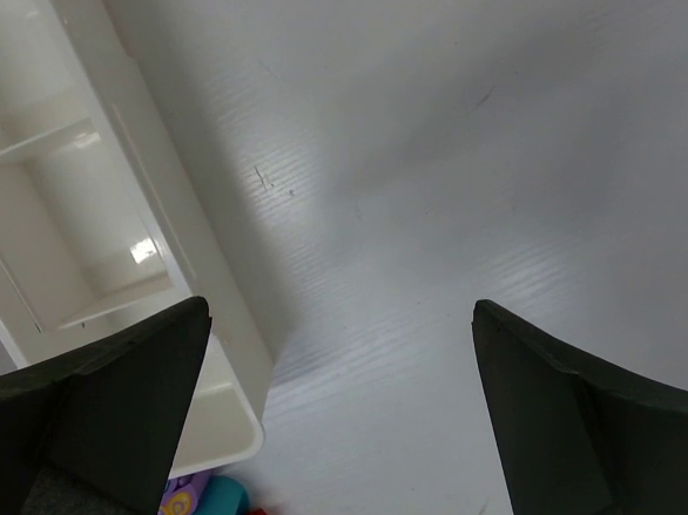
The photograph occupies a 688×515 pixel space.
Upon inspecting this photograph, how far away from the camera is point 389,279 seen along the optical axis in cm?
25.9

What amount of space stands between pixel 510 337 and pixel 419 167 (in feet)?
0.470

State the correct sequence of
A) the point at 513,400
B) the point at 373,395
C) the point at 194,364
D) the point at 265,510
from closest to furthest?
1. the point at 513,400
2. the point at 194,364
3. the point at 373,395
4. the point at 265,510

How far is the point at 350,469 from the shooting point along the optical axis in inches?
11.89

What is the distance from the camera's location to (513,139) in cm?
23.0

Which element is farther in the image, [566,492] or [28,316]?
[28,316]

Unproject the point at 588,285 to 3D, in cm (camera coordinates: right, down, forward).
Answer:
(13.6, 1.6, 25.1)

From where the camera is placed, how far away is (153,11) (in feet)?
0.739

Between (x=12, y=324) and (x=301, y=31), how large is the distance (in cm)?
19.6

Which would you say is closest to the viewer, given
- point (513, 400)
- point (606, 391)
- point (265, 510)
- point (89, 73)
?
point (606, 391)

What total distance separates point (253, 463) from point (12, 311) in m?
0.170

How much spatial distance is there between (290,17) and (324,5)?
1.7 cm

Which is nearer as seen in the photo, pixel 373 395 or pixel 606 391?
pixel 606 391

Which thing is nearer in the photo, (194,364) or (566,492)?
(566,492)

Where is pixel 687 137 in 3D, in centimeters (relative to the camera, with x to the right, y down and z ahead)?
(17.2, -6.0, 22.3)

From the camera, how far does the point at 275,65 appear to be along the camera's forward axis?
229 mm

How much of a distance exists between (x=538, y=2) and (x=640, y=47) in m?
0.054

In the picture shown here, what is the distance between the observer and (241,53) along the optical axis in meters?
0.228

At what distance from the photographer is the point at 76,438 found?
0.271ft

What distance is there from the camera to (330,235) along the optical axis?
0.254 meters

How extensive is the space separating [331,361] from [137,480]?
0.582 feet

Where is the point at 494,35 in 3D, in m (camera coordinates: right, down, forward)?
(0.073, -0.107, 0.216)

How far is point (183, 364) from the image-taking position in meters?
0.131
